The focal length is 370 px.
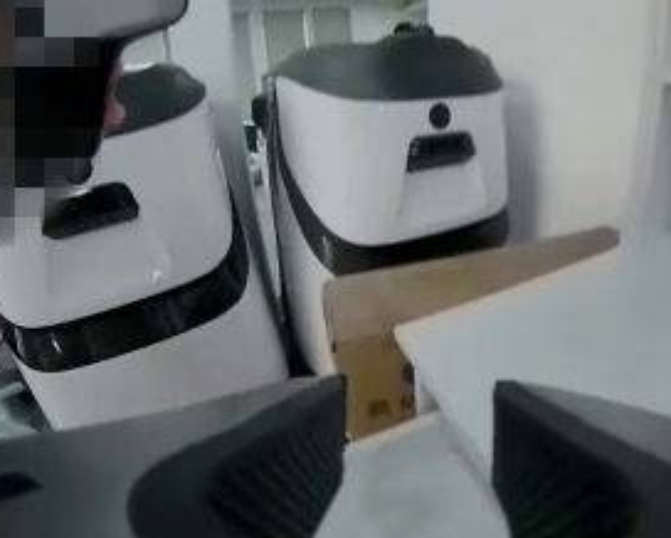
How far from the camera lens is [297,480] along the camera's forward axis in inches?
3.94

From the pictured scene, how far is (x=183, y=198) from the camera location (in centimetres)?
68.5

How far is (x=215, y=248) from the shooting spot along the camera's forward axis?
0.758 m

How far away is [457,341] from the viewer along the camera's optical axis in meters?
0.361

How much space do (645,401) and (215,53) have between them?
141.7 centimetres

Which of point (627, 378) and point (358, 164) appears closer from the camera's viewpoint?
point (627, 378)

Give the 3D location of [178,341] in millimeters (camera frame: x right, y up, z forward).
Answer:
(-311, -148, 752)

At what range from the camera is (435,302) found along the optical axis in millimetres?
551

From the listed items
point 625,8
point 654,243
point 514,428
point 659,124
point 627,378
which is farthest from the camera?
point 625,8

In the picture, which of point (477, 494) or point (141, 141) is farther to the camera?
point (141, 141)

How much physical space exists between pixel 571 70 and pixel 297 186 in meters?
0.697

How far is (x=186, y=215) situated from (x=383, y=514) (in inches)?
22.72

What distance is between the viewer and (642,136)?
0.347 m

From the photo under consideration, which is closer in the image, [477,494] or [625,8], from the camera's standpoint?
[477,494]

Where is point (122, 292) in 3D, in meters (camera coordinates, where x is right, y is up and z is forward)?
(-0.393, -0.052, 0.679)

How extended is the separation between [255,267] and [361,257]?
27.0 cm

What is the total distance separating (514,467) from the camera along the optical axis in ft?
0.319

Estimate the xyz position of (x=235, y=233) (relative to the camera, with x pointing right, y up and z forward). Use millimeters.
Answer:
(-218, 74, 819)

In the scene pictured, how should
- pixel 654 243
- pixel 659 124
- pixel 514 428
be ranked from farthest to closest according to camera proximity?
pixel 654 243 > pixel 659 124 > pixel 514 428

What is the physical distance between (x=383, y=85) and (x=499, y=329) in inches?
19.23

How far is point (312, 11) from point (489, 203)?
5.681 m

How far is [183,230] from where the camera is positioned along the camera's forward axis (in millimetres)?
702

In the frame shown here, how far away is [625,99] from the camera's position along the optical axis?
0.549 meters
